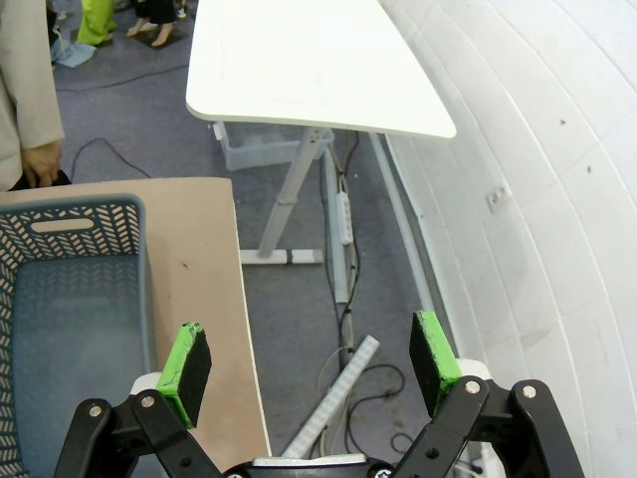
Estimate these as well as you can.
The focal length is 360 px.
- ok so pixel (616, 198) and the white brick wall at pixel (537, 149), which one is further away from the camera in this shot
Answer in a sentence.
- When pixel (616, 198) and the white brick wall at pixel (537, 149) are compared by camera distance, the farther is the white brick wall at pixel (537, 149).
- ok so the white table at pixel (310, 70) and the floor at pixel (328, 250), which one is further away from the camera in this shot
Answer in a sentence.
- When the white table at pixel (310, 70) and the floor at pixel (328, 250) are compared by camera distance, the farther is the floor.
- ok so pixel (353, 355) and pixel (561, 446), which one is further away from the camera in this shot
Answer in a sentence.
- When pixel (353, 355) and pixel (561, 446) are compared by camera distance, the farther is pixel (353, 355).
- ok so pixel (118, 273) and pixel (416, 193), which one is further away from the camera in this shot
Answer in a sentence.
- When pixel (118, 273) and pixel (416, 193) are compared by camera distance, the farther is pixel (416, 193).
- ok so pixel (290, 316) and pixel (528, 246), which one is further away from the camera in this shot
Answer in a sentence.
- When pixel (290, 316) and pixel (528, 246) are compared by camera distance, the farther is pixel (290, 316).
- How far off is the white table at pixel (310, 70) from the floor at pixel (328, 250), in inches? Round it. Answer in a sentence.
- The 3D distance between the floor at pixel (328, 250) and the white table at pixel (310, 70) comes to 38 in.
- Compute the norm of the vector from pixel (416, 193) to the white brick wall at pixel (537, 149). Give it in inches. Round it. Answer in a sentence.
- The segment joining pixel (416, 193) and the white brick wall at pixel (537, 149) has a length of 30 in.
